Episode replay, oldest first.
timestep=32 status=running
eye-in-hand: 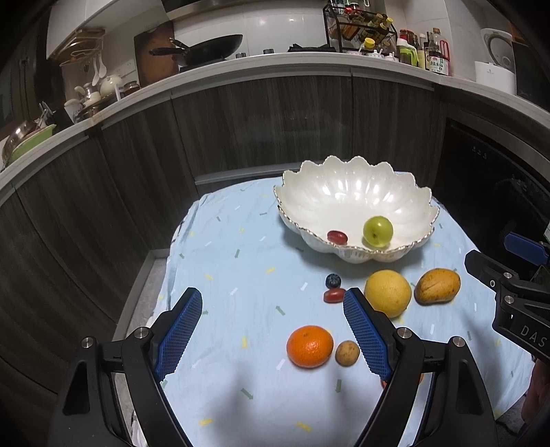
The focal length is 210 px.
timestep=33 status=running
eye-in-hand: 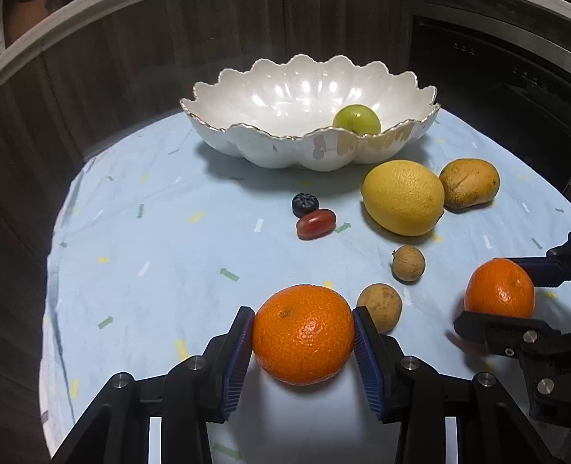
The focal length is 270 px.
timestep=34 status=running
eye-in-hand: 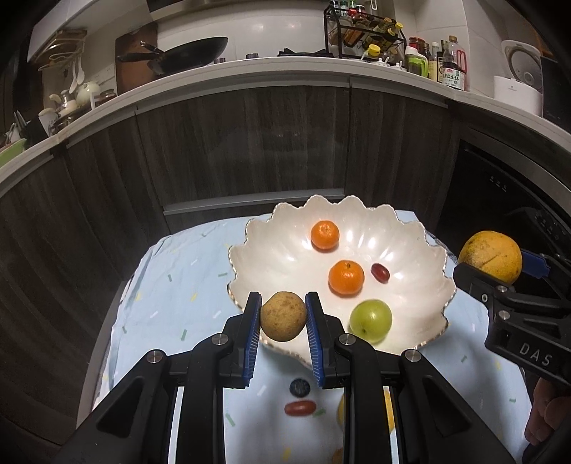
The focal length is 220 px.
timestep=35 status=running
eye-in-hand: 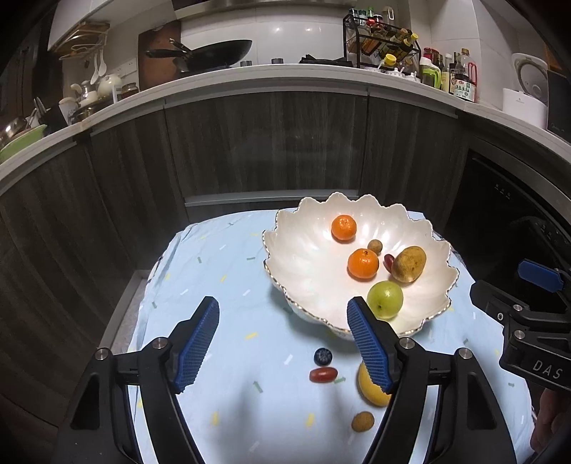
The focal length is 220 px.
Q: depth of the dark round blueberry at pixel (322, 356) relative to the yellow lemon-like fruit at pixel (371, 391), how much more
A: 5.8 centimetres.
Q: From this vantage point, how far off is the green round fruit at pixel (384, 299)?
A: 23.4 centimetres.
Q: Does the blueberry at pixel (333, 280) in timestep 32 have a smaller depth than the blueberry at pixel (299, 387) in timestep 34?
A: No.
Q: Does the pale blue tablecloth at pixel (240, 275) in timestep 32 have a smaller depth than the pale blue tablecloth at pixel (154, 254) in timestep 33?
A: No.
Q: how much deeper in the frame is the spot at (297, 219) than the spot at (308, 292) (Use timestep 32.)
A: 8.5 centimetres.
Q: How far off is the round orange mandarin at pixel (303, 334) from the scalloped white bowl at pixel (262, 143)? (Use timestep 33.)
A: 14.1 centimetres.
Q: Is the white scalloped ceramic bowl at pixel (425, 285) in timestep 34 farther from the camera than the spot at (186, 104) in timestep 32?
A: No.
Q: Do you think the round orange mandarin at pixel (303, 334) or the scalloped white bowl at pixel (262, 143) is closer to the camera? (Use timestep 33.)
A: The round orange mandarin.
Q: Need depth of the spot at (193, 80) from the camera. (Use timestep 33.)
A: 54.1 centimetres.
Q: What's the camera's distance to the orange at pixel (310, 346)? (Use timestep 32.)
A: 17.7 centimetres.
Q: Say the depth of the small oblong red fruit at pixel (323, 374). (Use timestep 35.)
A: 20.1 centimetres.
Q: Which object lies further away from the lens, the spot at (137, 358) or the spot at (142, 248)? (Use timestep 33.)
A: The spot at (142, 248).
